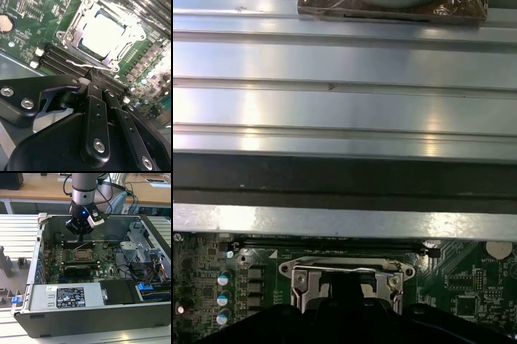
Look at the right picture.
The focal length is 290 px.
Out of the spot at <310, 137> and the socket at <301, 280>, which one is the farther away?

That's the spot at <310, 137>.

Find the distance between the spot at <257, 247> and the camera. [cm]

I'd say 20.8 centimeters.

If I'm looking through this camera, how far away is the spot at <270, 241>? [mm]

About 207 millimeters from the camera.

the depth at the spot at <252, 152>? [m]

That's 0.244 meters.

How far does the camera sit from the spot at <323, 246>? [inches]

The depth is 8.4 inches.

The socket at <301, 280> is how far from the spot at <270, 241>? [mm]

That's roughly 37 millimeters.

